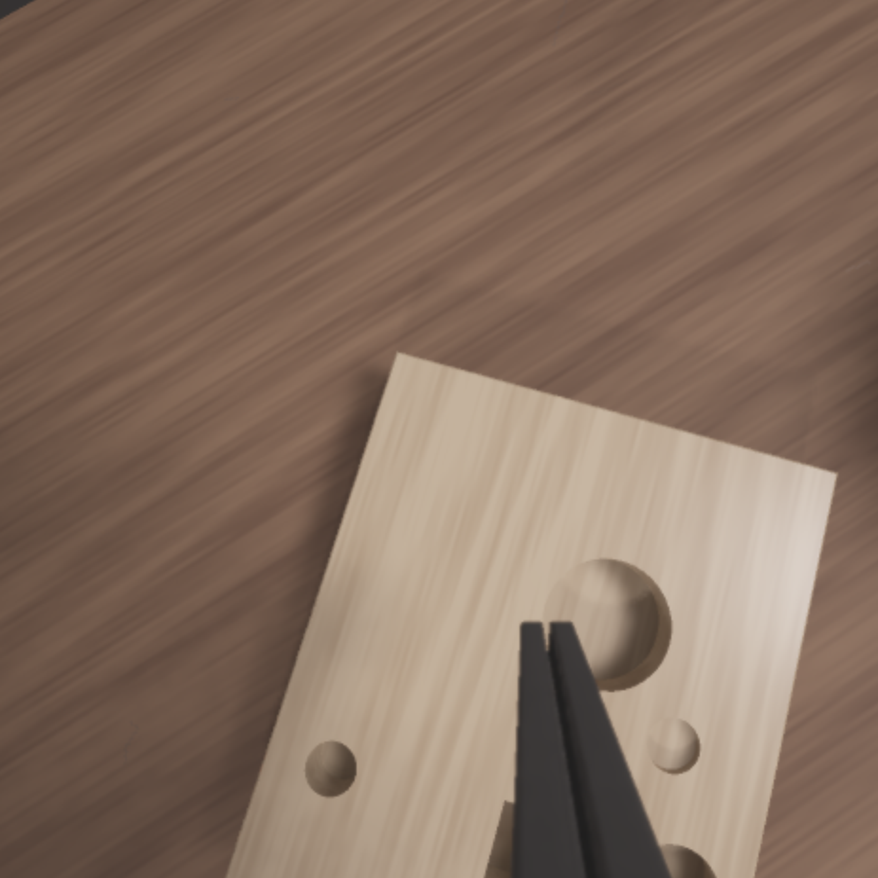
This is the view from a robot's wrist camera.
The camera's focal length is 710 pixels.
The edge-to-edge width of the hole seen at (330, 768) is 0.012m.
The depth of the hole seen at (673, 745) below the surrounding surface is 0.004m.
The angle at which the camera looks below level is 79°.
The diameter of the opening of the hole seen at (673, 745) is 0.012m.
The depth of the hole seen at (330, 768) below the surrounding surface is 0.013m.
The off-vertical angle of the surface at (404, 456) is 90°.
